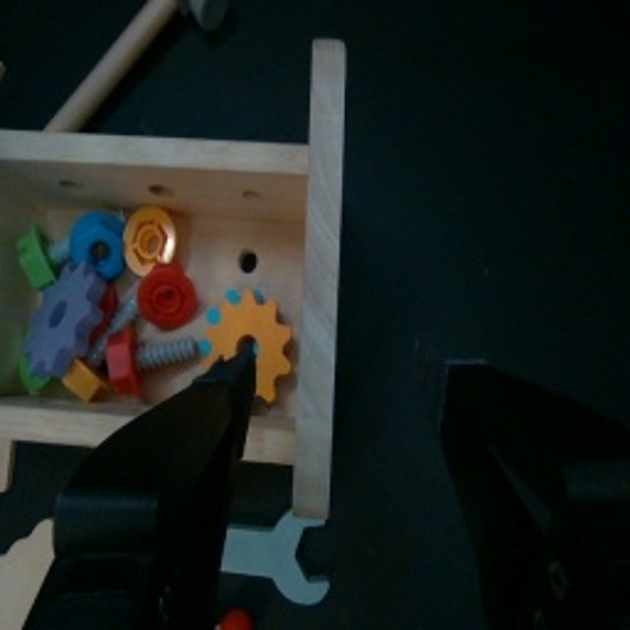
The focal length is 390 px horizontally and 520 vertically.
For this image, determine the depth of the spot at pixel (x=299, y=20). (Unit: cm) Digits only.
24.3

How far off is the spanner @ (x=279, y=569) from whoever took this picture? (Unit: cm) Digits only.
21.2

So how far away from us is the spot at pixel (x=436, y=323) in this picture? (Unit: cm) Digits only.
22.2

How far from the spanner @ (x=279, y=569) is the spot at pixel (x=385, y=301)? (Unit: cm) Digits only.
12.7

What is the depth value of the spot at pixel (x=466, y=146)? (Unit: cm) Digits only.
23.2

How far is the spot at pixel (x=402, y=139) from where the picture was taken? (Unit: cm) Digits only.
23.4

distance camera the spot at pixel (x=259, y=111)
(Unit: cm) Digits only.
23.7

